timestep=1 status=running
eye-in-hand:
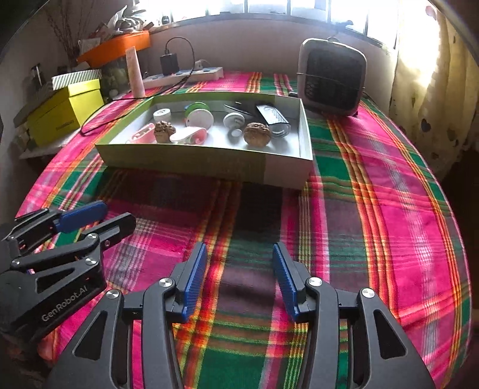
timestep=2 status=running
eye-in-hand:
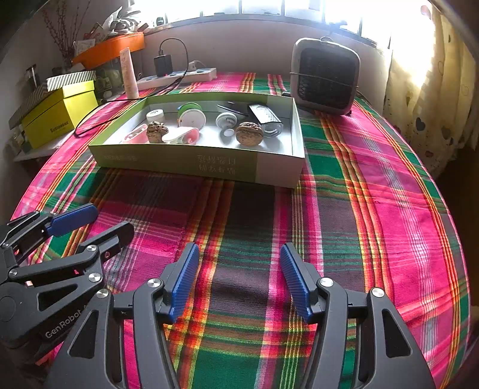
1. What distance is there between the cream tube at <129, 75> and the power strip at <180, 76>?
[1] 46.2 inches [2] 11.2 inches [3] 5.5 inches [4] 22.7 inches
3
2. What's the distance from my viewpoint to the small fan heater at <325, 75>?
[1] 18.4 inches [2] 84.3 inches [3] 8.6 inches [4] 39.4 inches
3
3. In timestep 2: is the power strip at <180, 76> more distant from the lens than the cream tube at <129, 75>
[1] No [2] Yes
2
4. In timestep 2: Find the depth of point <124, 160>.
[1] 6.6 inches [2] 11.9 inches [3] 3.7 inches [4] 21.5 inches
1
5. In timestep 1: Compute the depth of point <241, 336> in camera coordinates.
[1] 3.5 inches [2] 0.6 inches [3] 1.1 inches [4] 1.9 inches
1
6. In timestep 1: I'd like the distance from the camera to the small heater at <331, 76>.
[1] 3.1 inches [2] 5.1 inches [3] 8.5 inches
3
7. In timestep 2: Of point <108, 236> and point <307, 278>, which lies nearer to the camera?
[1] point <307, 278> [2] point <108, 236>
1
